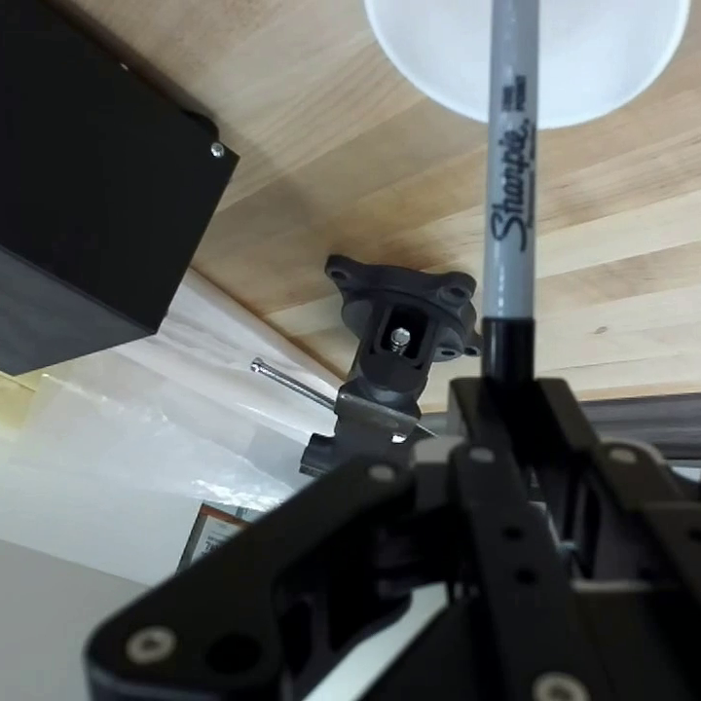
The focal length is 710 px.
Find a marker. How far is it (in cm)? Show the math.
Location: (510, 209)
Endpoints: (487, 190), (535, 191)
Size in the image = √((535 − 487)² + (191 − 190)²) = 48 px
Real size ≈ 1.1 cm
Distance from the camera = focal length × real size ÷ size in the image = 710 × 1.1 ÷ 48 = 16.3 cm
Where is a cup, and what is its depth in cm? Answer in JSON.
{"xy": [604, 59], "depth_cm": 21.0}
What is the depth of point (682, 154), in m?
0.370
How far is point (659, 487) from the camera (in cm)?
11.7
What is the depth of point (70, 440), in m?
0.832
